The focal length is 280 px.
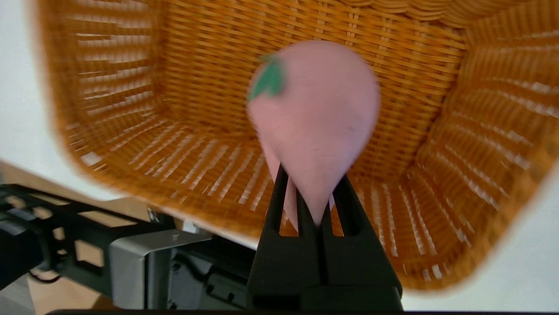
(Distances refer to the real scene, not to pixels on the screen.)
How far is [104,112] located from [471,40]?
289 mm

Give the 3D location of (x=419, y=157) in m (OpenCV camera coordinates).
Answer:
(0.121, -0.002, 0.243)

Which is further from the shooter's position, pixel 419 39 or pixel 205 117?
pixel 205 117

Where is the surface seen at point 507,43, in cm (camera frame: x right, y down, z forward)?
(14.4, -7.3, 17.7)

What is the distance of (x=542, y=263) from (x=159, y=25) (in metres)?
0.425

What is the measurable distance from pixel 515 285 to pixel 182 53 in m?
0.404

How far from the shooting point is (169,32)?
25.7 centimetres

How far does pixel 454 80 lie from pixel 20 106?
1.604 ft

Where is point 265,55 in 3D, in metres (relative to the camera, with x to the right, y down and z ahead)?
(-0.013, -0.091, 0.247)

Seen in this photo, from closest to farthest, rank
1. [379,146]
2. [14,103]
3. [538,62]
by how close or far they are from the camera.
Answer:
[538,62] < [379,146] < [14,103]

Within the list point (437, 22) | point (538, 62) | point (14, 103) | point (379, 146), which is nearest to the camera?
point (538, 62)

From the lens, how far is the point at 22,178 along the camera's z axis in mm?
409

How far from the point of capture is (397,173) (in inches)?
10.03

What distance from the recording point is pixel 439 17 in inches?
8.00

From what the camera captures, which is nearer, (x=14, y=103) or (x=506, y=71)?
(x=506, y=71)

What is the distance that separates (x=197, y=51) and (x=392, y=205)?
0.723 feet

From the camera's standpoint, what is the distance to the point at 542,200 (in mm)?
253

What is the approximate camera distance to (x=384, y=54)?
226 millimetres

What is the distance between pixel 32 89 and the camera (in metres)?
0.345

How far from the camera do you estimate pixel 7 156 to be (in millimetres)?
398

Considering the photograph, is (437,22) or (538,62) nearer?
(538,62)

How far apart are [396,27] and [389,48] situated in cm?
1.6

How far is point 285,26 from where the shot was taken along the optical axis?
236 mm
